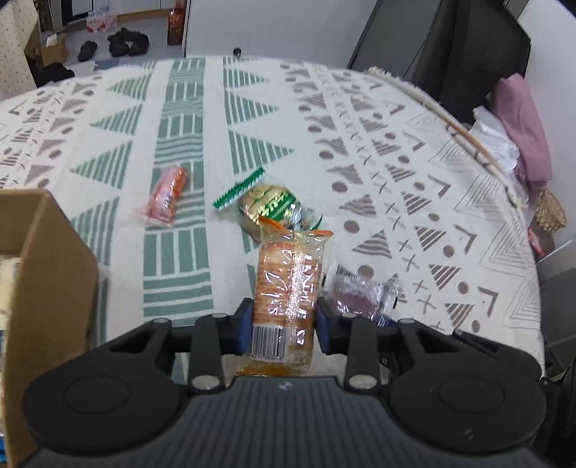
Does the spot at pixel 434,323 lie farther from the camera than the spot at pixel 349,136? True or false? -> false
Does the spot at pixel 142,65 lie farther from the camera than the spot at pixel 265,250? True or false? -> true
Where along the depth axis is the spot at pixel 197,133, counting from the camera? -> Approximately 0.271m.
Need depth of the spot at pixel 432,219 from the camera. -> Roughly 0.283m.
